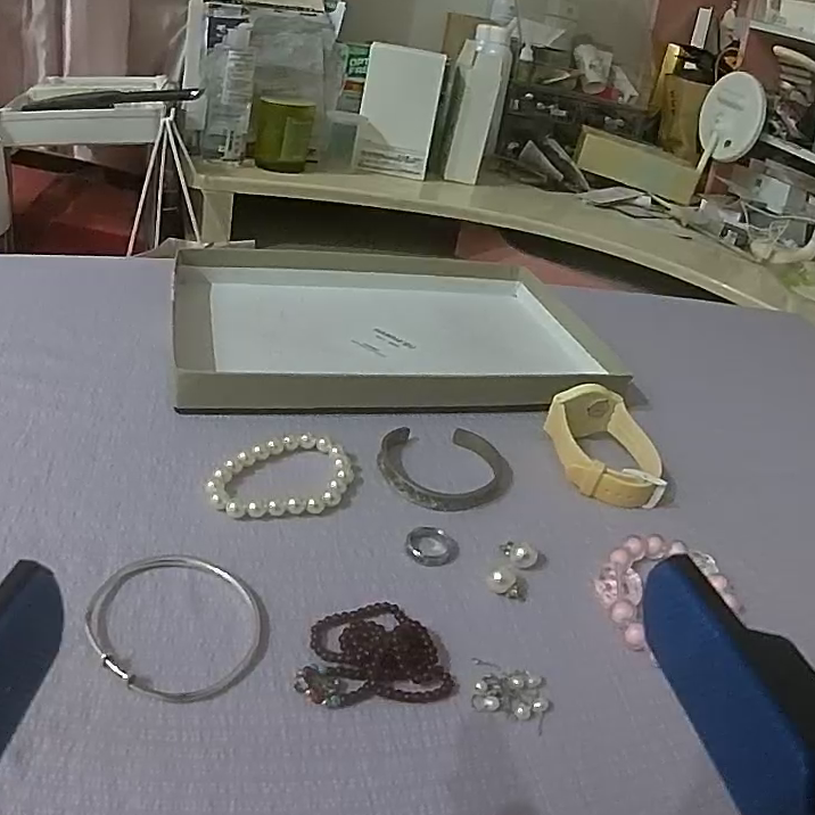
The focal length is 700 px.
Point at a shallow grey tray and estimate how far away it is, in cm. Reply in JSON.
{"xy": [395, 390], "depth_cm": 40.1}
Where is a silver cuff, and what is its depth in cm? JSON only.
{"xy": [443, 470], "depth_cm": 36.9}
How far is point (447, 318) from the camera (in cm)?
53.8
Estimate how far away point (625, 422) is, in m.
0.39
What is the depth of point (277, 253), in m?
0.54
